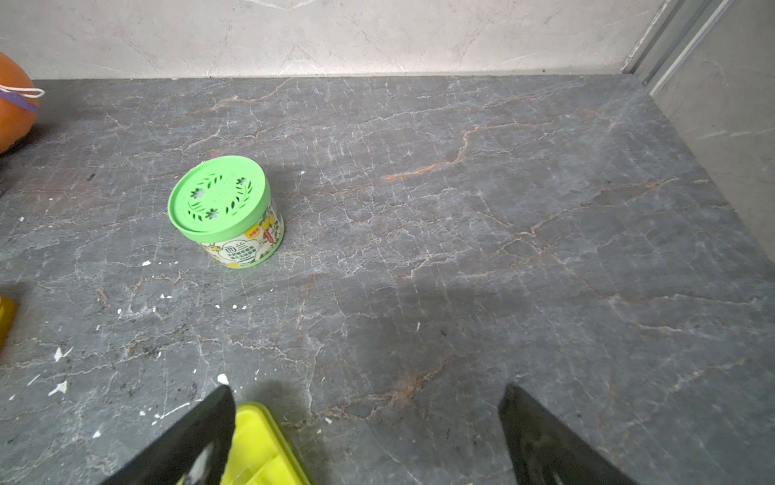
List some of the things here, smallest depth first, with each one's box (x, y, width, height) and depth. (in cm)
- yellow plastic object: [220, 403, 90, 82], 14.7 cm
- green lidded air freshener: [168, 156, 117, 112], 19.2 cm

